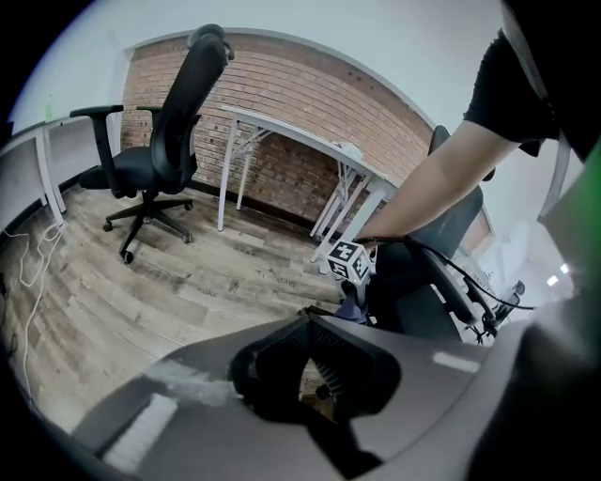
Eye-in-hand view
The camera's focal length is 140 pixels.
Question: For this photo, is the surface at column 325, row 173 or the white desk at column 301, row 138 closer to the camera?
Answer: The white desk at column 301, row 138 is closer.

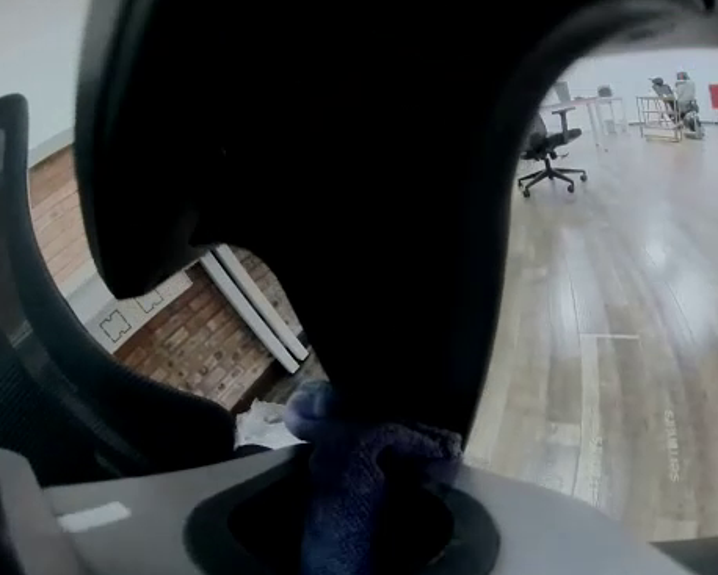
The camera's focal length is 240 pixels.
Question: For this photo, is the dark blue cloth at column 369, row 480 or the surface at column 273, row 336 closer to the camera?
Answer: The dark blue cloth at column 369, row 480 is closer.

